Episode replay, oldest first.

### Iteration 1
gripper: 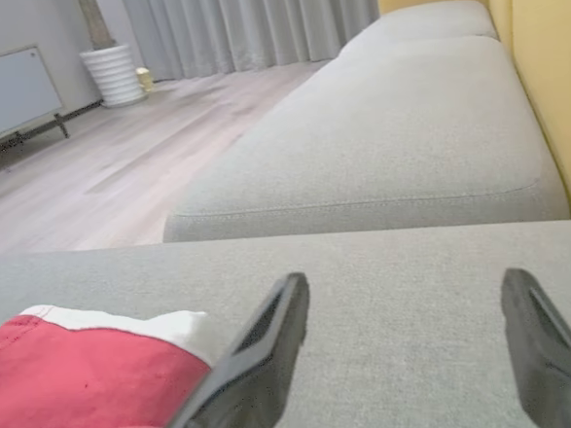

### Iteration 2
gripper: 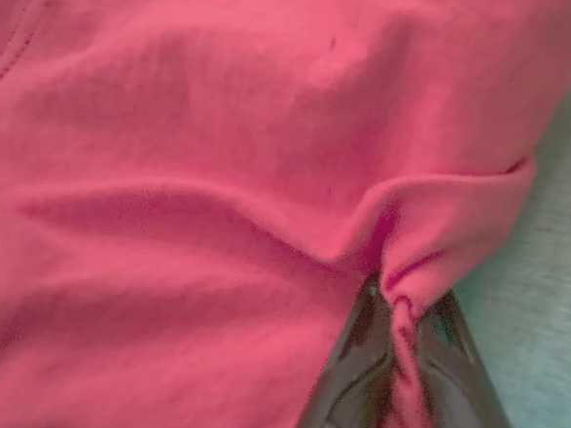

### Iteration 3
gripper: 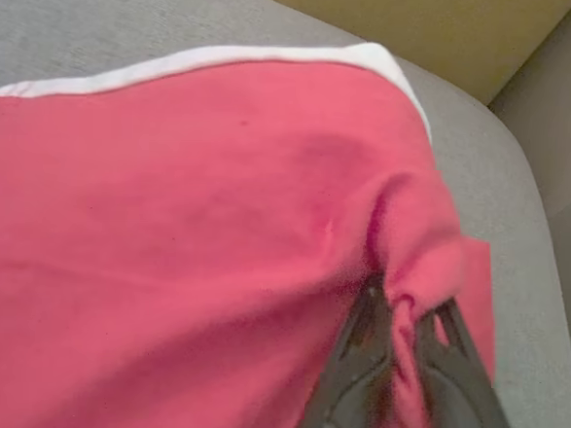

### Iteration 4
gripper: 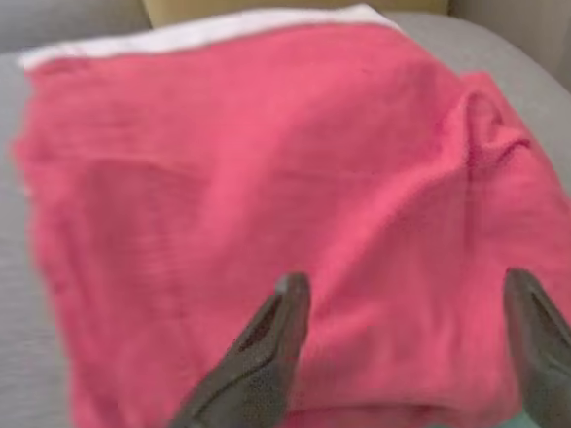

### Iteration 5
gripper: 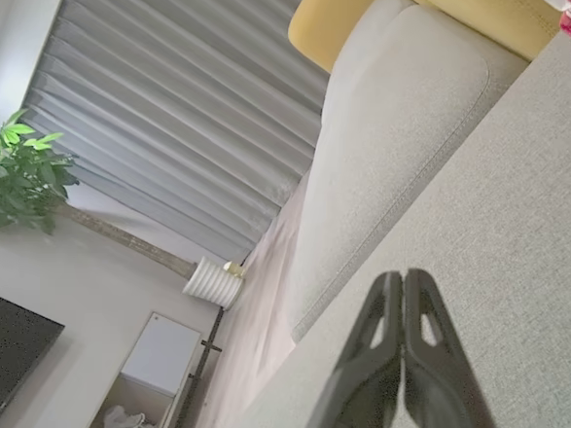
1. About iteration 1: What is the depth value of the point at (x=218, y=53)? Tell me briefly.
Looks like 13.5 ft.
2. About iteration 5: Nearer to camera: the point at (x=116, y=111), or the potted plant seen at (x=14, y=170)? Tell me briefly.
the potted plant seen at (x=14, y=170)
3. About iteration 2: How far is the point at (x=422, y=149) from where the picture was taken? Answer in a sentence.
Its depth is about 0.3 ft.
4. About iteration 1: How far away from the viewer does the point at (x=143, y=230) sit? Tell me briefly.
Approximately 5.2 ft.
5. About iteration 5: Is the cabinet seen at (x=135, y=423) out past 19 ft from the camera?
no
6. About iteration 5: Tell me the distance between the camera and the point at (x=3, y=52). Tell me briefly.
Estimated at 12.8 ft.
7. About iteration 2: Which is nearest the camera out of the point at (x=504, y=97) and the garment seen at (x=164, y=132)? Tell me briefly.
Should be the point at (x=504, y=97).
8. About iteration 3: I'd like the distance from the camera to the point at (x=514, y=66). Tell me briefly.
1.4 ft, roughly.
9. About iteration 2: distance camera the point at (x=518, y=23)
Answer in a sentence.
It's about 0.3 ft away.
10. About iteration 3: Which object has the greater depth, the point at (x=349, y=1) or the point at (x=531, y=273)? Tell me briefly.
Looks like the point at (x=349, y=1).
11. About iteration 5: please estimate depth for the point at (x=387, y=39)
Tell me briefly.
Somewhere near 4.5 ft.
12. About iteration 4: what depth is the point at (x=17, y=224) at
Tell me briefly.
Looks like 0.8 ft.
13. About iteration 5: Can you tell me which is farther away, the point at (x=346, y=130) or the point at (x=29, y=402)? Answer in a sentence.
It would be the point at (x=29, y=402).
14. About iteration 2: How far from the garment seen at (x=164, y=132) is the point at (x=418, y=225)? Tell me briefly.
Looks like 0.2 ft.
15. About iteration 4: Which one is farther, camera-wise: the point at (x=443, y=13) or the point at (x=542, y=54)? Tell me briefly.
Looks like the point at (x=443, y=13).
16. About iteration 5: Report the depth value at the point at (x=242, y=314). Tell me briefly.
Approximately 10.8 ft.
